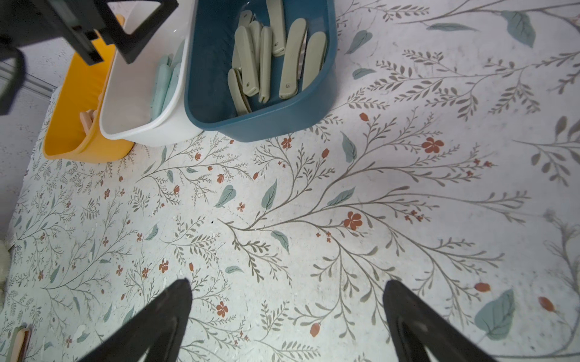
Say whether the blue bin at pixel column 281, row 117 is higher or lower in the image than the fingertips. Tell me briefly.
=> In the image, the blue bin at pixel column 281, row 117 appears higher than the fingertips.
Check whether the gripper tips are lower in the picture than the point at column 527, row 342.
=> No.
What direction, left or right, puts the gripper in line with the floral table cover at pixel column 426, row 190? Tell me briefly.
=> Right, judging by the image.
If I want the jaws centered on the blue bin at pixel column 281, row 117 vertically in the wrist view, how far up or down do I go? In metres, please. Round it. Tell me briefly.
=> 0.05 m up relative to the gripper axis.
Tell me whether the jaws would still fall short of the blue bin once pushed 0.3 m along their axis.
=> No.
